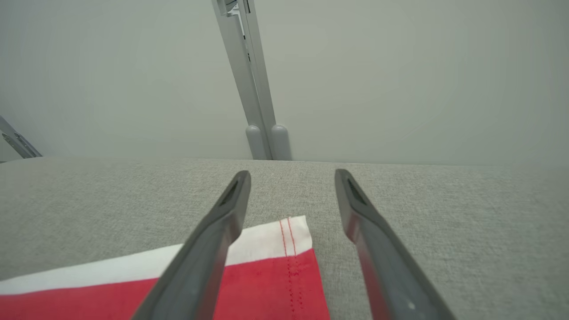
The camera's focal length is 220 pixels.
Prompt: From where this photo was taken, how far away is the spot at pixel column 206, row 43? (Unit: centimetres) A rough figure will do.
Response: approx. 42 cm

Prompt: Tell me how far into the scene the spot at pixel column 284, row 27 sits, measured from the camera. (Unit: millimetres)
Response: approx. 375 mm

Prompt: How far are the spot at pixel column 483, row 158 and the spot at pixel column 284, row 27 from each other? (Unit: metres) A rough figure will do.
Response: approx. 0.47 m

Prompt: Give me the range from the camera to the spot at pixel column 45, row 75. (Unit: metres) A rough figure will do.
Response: approx. 0.55 m

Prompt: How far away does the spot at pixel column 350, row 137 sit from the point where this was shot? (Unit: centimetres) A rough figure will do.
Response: approx. 49 cm

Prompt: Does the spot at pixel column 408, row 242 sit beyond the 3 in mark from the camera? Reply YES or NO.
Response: YES

